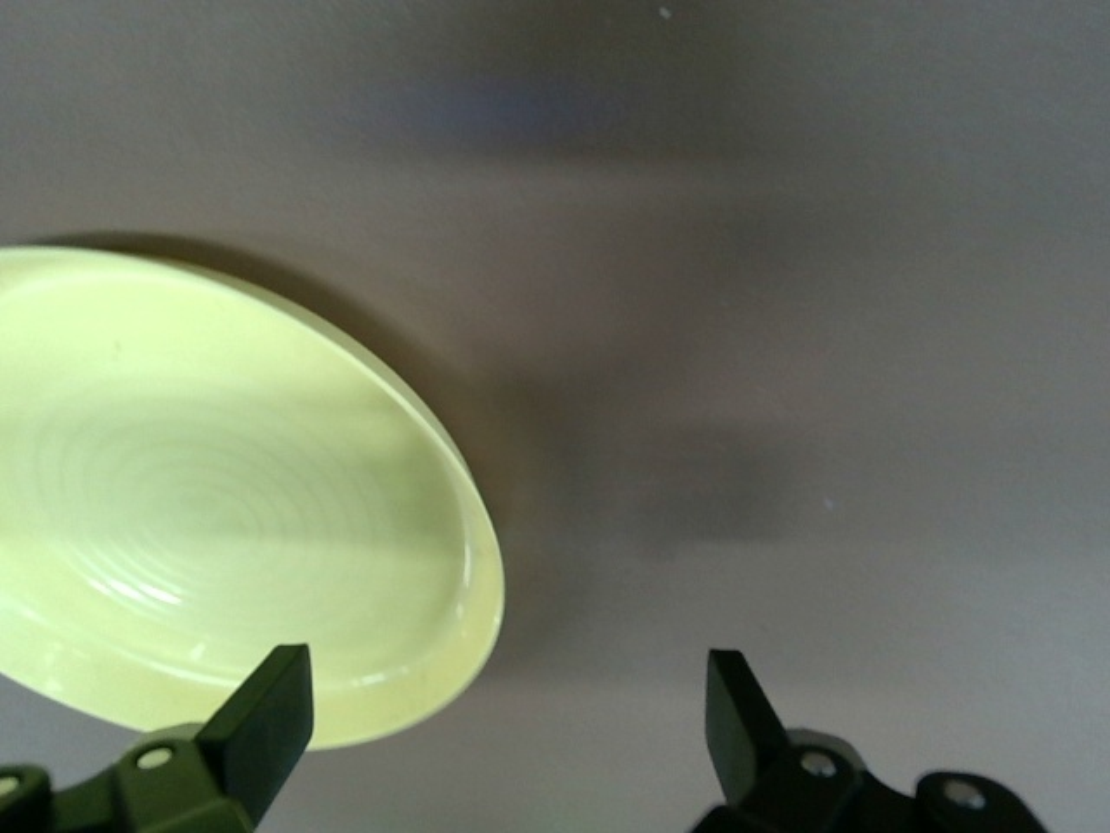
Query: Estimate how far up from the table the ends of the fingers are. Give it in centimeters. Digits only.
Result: 5.0
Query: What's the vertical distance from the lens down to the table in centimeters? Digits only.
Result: 15.7
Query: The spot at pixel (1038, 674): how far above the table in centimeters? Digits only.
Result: 0.0
